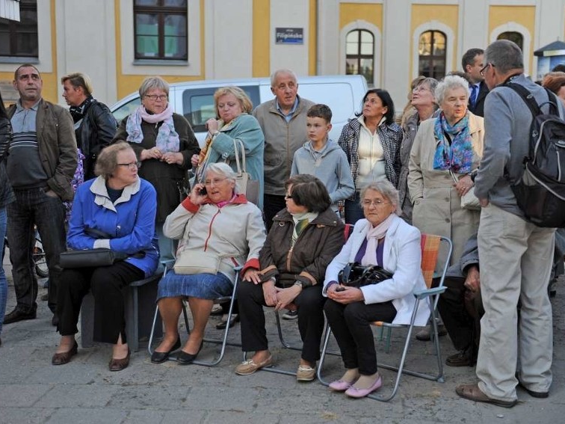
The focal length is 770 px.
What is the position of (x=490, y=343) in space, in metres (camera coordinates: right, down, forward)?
(1.23, 0.78, 4.51)

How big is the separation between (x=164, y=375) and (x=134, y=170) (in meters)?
1.50

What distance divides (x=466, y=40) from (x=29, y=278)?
71.0 feet

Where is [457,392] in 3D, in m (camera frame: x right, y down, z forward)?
(1.07, 1.10, 4.66)

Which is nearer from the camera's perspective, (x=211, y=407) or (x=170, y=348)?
(x=211, y=407)

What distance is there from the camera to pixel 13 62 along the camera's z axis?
64.9 ft

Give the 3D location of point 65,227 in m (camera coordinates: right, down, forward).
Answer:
(-1.85, 0.13, 6.55)

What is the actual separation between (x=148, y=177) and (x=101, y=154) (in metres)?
0.70

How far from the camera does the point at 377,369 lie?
16.7 ft

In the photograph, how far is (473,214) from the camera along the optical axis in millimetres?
5364

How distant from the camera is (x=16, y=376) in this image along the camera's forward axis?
16.8 feet

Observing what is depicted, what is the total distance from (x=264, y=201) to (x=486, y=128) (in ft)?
9.36

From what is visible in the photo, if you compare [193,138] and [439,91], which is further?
[193,138]

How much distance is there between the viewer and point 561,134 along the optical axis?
425 centimetres

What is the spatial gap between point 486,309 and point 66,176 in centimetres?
358

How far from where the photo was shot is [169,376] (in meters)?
5.08

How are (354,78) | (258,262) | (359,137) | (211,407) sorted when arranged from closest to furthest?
(211,407) → (258,262) → (359,137) → (354,78)

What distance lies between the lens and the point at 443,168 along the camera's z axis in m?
5.40

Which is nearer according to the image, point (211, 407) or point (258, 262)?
point (211, 407)

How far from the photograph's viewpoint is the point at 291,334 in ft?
19.9

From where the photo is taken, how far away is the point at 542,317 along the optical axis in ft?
15.1

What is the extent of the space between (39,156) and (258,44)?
45.2 ft

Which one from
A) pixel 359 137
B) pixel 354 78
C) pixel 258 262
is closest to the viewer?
pixel 258 262
